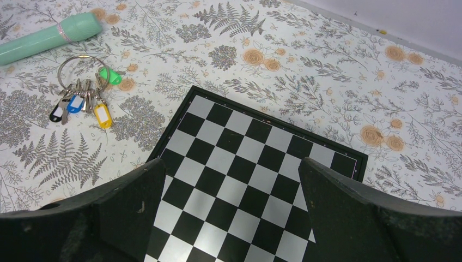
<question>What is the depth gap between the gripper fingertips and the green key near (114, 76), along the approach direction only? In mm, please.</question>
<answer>about 288 millimeters</answer>
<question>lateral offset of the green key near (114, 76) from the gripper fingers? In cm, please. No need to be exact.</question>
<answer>left by 23 centimeters</answer>
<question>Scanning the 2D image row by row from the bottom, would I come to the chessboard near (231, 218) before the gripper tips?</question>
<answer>yes</answer>
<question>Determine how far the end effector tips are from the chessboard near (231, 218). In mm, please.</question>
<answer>about 212 millimeters</answer>
